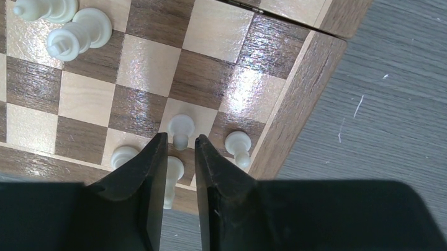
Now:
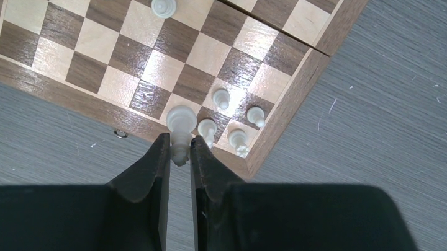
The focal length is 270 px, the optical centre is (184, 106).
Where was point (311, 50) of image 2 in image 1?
[313, 34]
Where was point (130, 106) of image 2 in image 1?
[55, 152]
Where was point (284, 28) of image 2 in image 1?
[261, 5]
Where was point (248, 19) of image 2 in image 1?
[197, 0]
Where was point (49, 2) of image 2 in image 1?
out of view
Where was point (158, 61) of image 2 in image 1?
[74, 87]
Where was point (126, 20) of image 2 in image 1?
[9, 33]
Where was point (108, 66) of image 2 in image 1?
[8, 103]
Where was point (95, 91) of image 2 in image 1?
[2, 139]
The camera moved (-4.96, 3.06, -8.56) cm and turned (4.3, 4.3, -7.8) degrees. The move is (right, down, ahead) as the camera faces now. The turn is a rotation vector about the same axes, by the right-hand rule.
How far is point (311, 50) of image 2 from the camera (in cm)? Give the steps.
In image 1: (313, 34)
Lens distortion: small
Corrected for the turn = (313, 34) rotated by (-4.3, -4.3, 7.8) degrees = (294, 73)
Disparity in y = 73 − 50 = 23 px
Pixels from centre = 73 − 106 = -33 px
Depth = (focal length × move down − pixels from centre × move ahead) / disparity = (270 × 3.06 − (-33) × (-8.56)) / 23 = (826.2 − 282.48) / 23 = 543.72 / 23 = 23.6 cm
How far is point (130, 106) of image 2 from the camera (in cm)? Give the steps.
In image 1: (55, 152)
Lens distortion: small
Corrected for the turn = (55, 152) rotated by (-4.3, -4.3, 7.8) degrees = (20, 155)
Disparity in x = 20 − 130 = -110 px
Pixels from centre = 20 − 184 = -164 px
Depth = (focal length × move right − pixels from centre × move ahead) / disparity = (270 × (-4.96) − (-164) × (-8.56)) / (-110) = (-1339.2 − 1403.84) / (-110) = -2743.04 / (-110) = 24.9 cm
